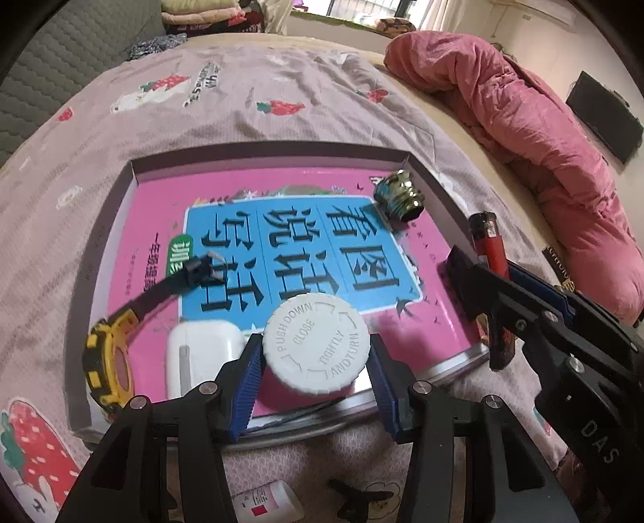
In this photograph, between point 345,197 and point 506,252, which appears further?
point 506,252

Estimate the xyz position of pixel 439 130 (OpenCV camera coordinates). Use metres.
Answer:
(0.217, -0.258, 0.350)

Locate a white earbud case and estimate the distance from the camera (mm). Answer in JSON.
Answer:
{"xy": [201, 356], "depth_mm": 106}

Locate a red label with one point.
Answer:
(268, 505)

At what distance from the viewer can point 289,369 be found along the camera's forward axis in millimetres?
99

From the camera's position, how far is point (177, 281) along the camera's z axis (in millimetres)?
129

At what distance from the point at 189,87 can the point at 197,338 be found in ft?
1.48

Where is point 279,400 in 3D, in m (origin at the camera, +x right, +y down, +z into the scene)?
(-0.021, 0.067, 0.121)

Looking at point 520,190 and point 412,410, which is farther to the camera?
point 520,190

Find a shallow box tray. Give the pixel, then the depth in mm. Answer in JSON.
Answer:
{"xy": [258, 155], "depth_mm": 214}

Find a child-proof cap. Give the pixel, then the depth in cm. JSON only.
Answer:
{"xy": [316, 348], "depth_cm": 10.5}

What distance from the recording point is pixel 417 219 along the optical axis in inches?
8.89

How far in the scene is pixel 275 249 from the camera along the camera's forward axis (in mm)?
174

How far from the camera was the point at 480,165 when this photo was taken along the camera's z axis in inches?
16.43

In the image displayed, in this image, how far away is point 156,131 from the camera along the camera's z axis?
22.7cm

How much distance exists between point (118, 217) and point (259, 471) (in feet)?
0.69

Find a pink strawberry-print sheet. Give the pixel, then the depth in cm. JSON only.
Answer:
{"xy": [242, 105], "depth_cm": 28.4}

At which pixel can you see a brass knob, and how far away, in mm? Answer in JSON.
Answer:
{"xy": [399, 193], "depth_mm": 191}

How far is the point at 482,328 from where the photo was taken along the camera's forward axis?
0.15 metres

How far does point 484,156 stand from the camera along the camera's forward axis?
46.2 centimetres

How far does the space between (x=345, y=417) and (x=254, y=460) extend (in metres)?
0.06

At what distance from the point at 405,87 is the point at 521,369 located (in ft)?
2.75

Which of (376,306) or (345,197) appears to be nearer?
(376,306)
